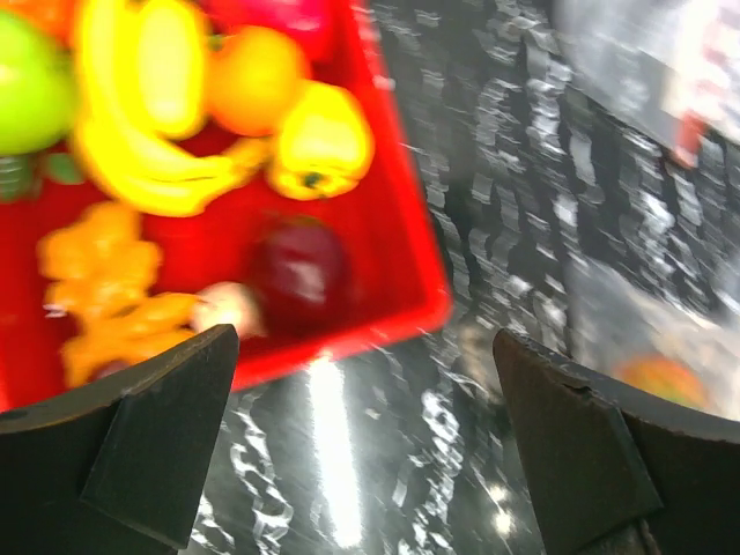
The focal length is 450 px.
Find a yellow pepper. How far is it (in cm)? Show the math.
Location: (325, 145)
Edge pixels: (306, 199), (342, 89)
Size in pixels = √((342 - 306)² + (199 - 89)²) = 116 px
Real size ≈ 9.0 cm
Depth = focal length × real size / size in pixels = 450 × 9.0 / 116 = 34.9 cm
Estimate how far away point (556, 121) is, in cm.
48.0
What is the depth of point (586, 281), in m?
0.464
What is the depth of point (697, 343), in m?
0.495
